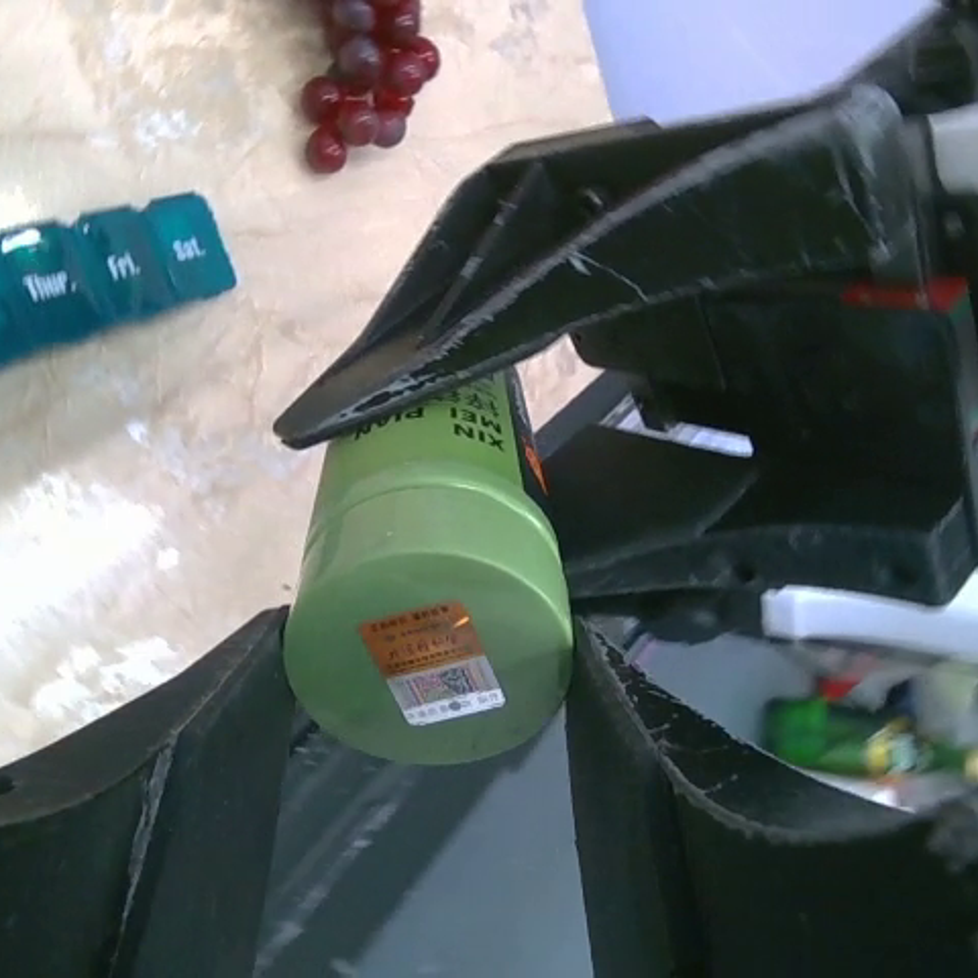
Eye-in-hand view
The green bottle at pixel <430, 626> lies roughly 0.02 meters from the fingertips.
